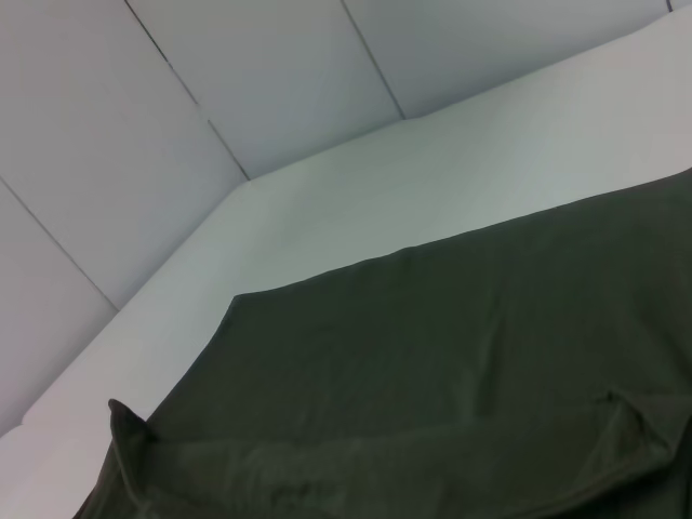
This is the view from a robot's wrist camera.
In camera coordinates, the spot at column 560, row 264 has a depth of 51cm.
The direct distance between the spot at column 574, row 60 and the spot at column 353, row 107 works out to 36cm.
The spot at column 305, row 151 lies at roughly 118cm from the camera.
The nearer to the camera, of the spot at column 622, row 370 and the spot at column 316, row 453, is the spot at column 622, row 370.
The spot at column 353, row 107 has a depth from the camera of 108cm.
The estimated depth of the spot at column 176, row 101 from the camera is 118cm.
